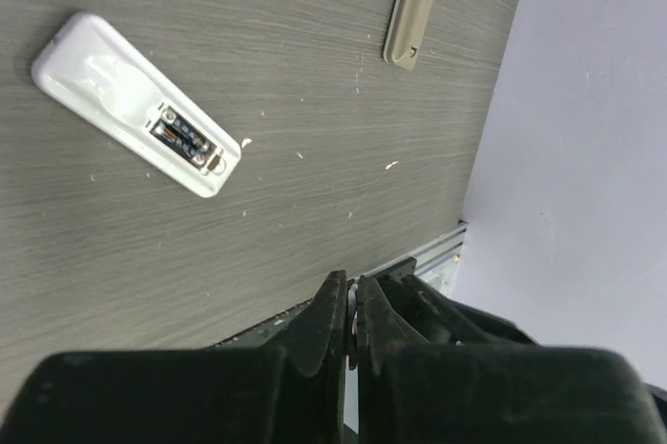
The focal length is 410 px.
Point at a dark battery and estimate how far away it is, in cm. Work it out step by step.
Location: (173, 131)
Opposite edges: (159, 119), (207, 156)
Size in pixels = √((207 - 159)² + (156 - 119)²) = 61 px
Real size ≈ 4.1 cm
Depth = focal length × real size / size in pixels = 410 × 4.1 / 61 = 27.6 cm
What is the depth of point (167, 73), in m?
0.27
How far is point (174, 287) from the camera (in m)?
0.33
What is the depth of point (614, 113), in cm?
62.7
